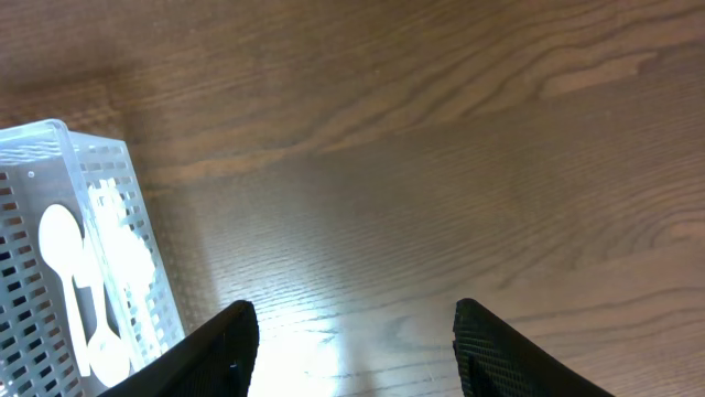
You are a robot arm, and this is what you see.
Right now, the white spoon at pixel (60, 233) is 36 centimetres from the gripper tips.
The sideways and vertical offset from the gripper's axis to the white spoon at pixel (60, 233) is 27 centimetres left and 10 centimetres down.
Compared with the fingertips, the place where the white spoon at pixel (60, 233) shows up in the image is higher.
